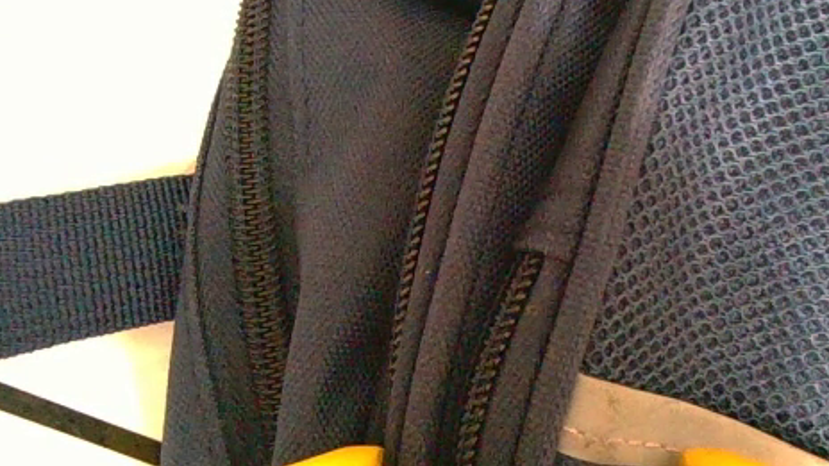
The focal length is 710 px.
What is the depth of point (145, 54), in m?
0.126
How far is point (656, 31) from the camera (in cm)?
8.7
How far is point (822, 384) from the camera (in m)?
0.085
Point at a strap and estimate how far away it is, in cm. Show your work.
Pixel: (61, 265)
Edge pixels: (59, 195), (82, 338)
Span in pixels = sqrt((82 - 59)^2 + (338 - 195)^2) = 145 px
Physical span: about 2.4 cm
Distance from the camera = focal length * physical span / span in pixels = 710 * 2.4 / 145 = 11.8 cm
